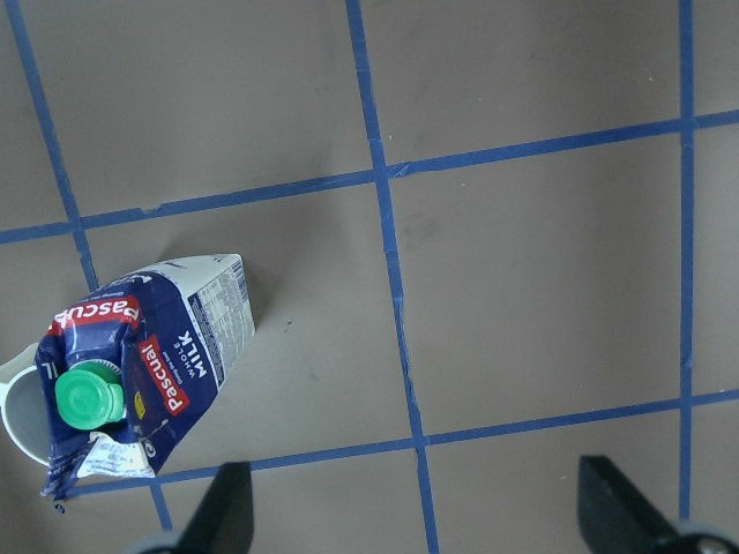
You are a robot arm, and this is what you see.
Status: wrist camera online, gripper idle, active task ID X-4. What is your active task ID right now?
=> My active task ID is X-4.
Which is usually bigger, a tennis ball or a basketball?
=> A basketball is usually bigger than a tennis ball.
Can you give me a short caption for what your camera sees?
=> Carton and white cup on a taped grid
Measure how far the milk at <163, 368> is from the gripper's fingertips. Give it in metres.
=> Approximately 0.182 m.
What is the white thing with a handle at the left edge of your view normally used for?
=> Holding drinks
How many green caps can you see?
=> One
